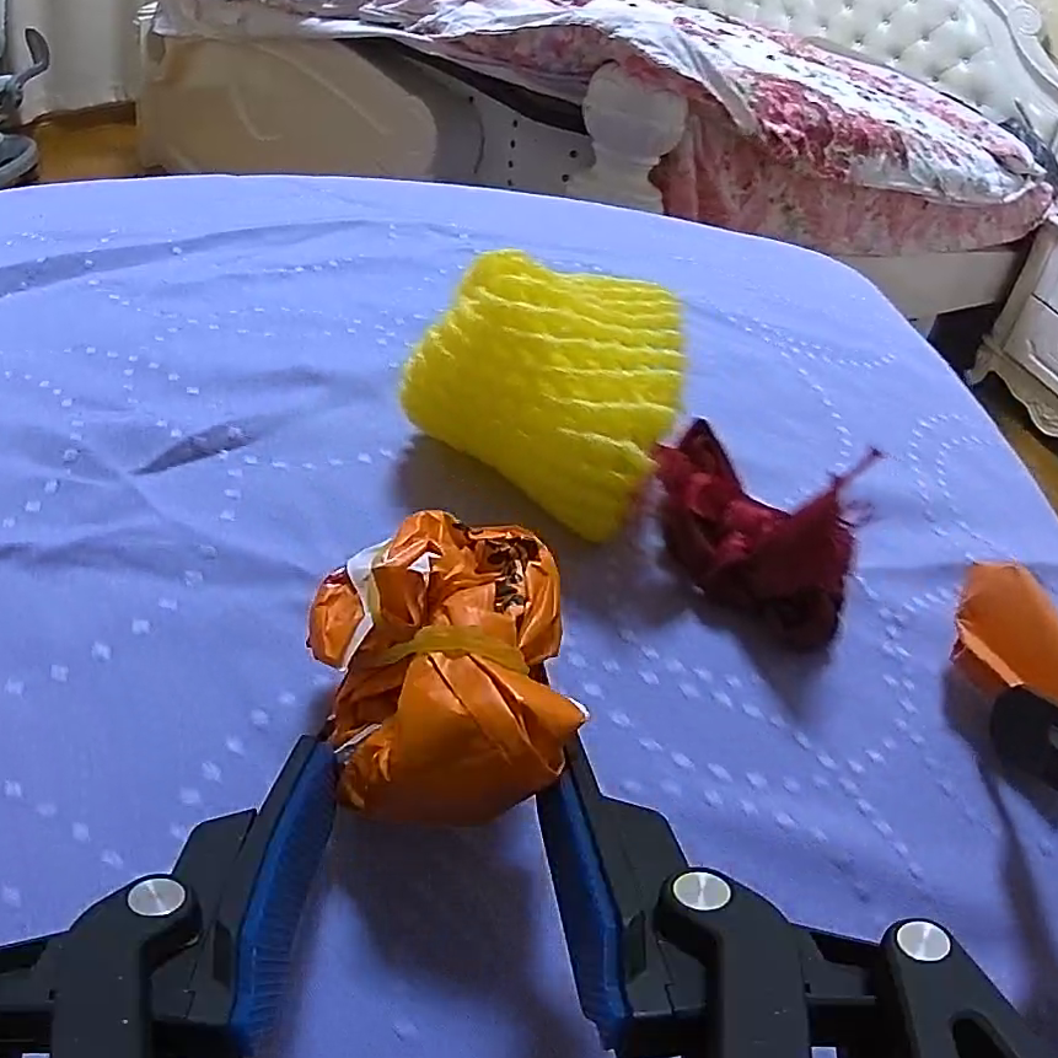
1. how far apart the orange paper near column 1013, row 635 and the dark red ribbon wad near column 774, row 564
0.075 m
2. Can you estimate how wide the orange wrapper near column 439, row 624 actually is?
0.035 m
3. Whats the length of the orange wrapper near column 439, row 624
0.051 m
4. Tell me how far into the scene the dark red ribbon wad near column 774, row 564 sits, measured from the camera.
0.158 m
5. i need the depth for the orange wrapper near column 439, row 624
0.111 m
